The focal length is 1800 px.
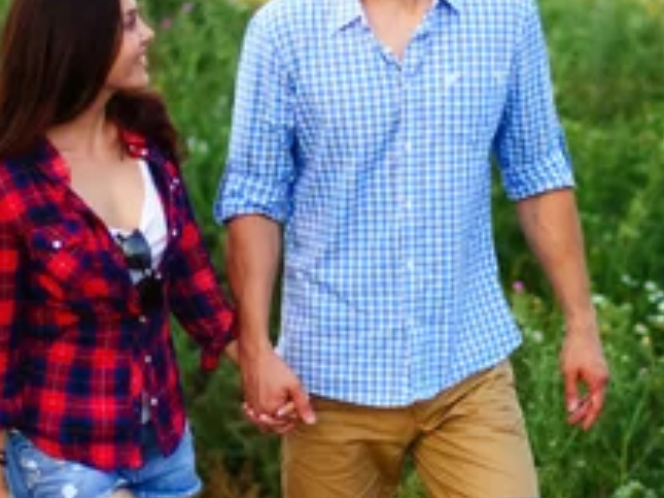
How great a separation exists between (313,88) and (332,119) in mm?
71

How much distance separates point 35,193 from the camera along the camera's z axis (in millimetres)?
3355

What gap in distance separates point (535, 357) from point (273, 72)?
1844mm

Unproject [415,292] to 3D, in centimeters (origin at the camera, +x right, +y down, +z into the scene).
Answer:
(17, 9, 356)

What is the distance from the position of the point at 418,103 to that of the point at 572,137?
328 centimetres

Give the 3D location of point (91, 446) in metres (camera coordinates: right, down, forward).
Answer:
(-0.45, 0.37, 3.40)

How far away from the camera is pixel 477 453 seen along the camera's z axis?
3.59m

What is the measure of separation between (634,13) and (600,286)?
2.44 meters

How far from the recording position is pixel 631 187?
258 inches

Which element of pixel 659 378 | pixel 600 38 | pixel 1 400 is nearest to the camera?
pixel 1 400

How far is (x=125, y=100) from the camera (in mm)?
3568

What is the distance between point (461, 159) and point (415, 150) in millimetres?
102

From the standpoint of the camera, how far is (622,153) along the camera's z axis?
6.69 meters

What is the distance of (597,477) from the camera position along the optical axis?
4993mm

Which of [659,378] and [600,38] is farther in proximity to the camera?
[600,38]

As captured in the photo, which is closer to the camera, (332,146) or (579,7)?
(332,146)

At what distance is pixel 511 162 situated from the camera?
3769 millimetres

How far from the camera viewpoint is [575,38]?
8204 mm

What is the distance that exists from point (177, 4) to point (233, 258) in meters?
6.03

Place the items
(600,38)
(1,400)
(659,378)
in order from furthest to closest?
(600,38), (659,378), (1,400)

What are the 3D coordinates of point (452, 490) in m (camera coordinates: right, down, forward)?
(0.24, 0.48, 3.60)

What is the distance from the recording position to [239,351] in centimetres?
360
